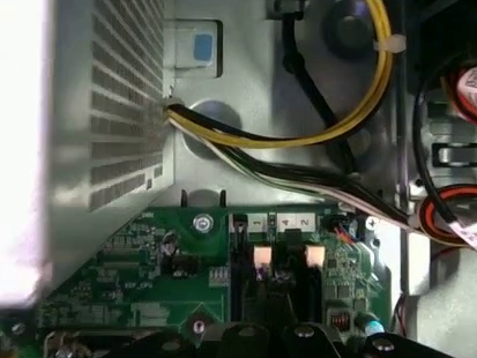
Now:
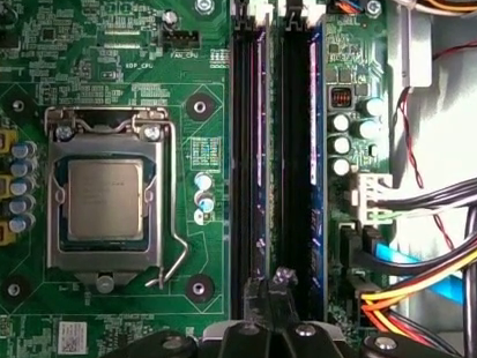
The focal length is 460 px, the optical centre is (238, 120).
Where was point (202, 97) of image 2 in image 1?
[201, 316]
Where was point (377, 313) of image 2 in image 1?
out of view
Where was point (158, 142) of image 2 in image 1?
out of view
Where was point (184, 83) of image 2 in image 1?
[183, 302]
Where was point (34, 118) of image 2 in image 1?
[34, 340]
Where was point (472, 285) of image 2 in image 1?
out of view
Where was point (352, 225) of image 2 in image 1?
out of view
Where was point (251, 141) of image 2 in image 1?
out of view
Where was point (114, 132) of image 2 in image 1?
hidden
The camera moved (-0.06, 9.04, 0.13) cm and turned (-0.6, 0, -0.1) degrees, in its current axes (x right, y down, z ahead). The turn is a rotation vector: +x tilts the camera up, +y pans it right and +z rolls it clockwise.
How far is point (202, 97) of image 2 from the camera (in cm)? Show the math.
Match in image 1: (201, 316)
Lens distortion: small
With the camera's turn undone = (201, 316) rotated by (0.6, 0, 0.1) degrees = (201, 310)
Shift in y = 310 − 97 = 213 px
Pixels from centre = 310 − 120 = 190 px
Depth = (focal length × move down − pixels from centre × move ahead) / shift = (460 × 9.04 − 190 × 0.13) / 213 = (4158.4 − 24.7) / 213 = 4133.7 / 213 = 19.4 cm
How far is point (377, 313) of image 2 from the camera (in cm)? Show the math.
Match in image 1: out of view, so can't triangulate
Depth by eye ≈ 16.2 cm
